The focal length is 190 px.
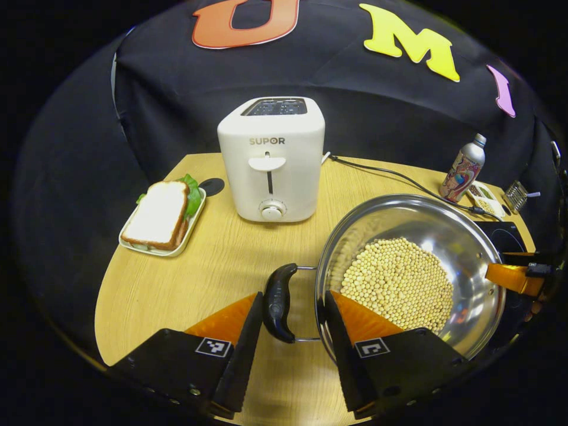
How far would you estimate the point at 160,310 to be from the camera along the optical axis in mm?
161

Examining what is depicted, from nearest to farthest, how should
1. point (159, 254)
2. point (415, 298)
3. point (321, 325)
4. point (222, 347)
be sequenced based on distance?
point (222, 347), point (321, 325), point (415, 298), point (159, 254)

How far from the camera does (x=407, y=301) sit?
0.161 m

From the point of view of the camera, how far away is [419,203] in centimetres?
19.3

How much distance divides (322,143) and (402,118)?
0.426m

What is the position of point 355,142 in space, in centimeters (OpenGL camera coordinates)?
(19.8, 22.8, -47.1)

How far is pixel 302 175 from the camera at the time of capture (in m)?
0.195

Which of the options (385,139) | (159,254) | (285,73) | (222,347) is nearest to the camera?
(222,347)

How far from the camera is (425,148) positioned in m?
0.438

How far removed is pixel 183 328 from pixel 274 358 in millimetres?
105

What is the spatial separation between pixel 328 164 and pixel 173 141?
43.4cm

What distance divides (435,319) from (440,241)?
0.122 metres

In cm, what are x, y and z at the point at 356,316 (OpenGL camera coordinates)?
(4.6, -7.7, -10.0)

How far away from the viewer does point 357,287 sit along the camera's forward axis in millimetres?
178

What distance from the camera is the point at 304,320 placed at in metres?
0.165

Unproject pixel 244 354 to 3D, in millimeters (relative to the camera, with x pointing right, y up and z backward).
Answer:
(-24, -84, -72)

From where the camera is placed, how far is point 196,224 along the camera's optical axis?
0.256 m

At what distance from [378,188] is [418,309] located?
0.795 ft

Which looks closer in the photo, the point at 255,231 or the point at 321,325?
the point at 321,325

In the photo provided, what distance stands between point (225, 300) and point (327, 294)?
116mm

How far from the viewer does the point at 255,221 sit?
261 millimetres

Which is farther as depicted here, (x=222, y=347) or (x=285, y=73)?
(x=285, y=73)
